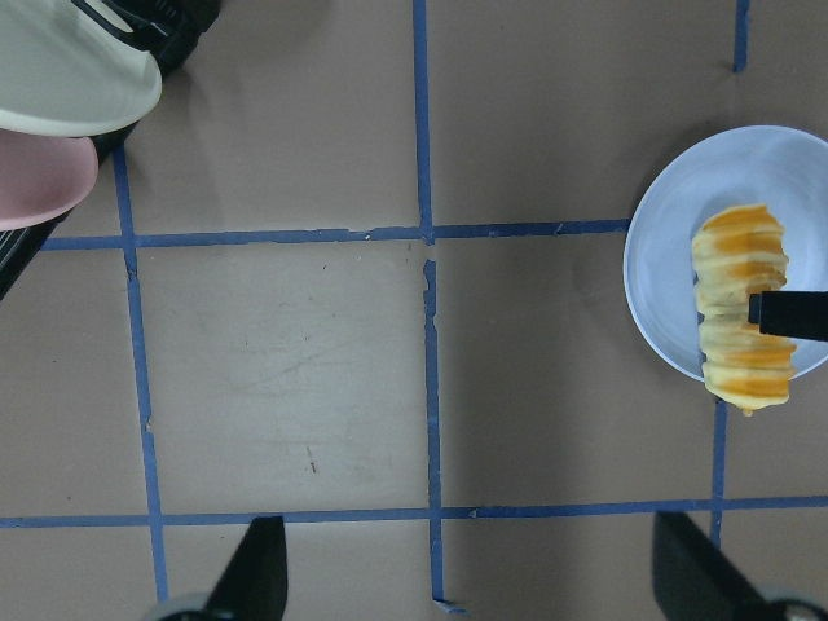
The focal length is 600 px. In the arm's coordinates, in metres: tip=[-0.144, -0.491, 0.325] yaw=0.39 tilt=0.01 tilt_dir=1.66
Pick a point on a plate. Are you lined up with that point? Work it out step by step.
Plate: pixel (769, 164)
Spot straight below the gripper: (434, 340)
Gap right in the picture ≈ 0.262 m
Gap up in the picture ≈ 0.133 m
Picture right, in the arm's axes = (cos(yaw), sin(yaw)) = (cos(0.39), sin(0.39)) = (0.925, 0.380)
Picture up, in the arm's axes = (-sin(yaw), cos(yaw)) = (-0.380, 0.925)
Move = gap right × picture right + gap up × picture up = 0.262 × (0.925, 0.380) + 0.133 × (-0.380, 0.925) = (0.192, 0.223) m
Goal = tip + move = (-0.144, -0.491) + (0.192, 0.223) = (0.048, -0.268) m
Distance to move = √(0.192² + 0.223²) = 0.294 m
Lined up (within 0.02 m)? 0.294 ≥ 0.02, so no
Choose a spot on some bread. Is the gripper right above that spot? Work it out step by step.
Bread: pixel (740, 259)
Spot straight below the gripper: (434, 340)
Gap right in the picture ≈ 0.222 m
Gap up in the picture ≈ 0.061 m
Picture right, in the arm's axes = (cos(yaw), sin(yaw)) = (cos(0.39), sin(0.39)) = (0.925, 0.380)
Picture up, in the arm's axes = (-sin(yaw), cos(yaw)) = (-0.380, 0.925)
Move = gap right × picture right + gap up × picture up = 0.222 × (0.925, 0.380) + 0.061 × (-0.380, 0.925) = (0.182, 0.141) m
Goal = tip + move = (-0.144, -0.491) + (0.182, 0.141) = (0.038, -0.350) m
Distance to move = √(0.182² + 0.141²) = 0.230 m
Lined up (within 0.02 m)? 0.230 ≥ 0.02, so no
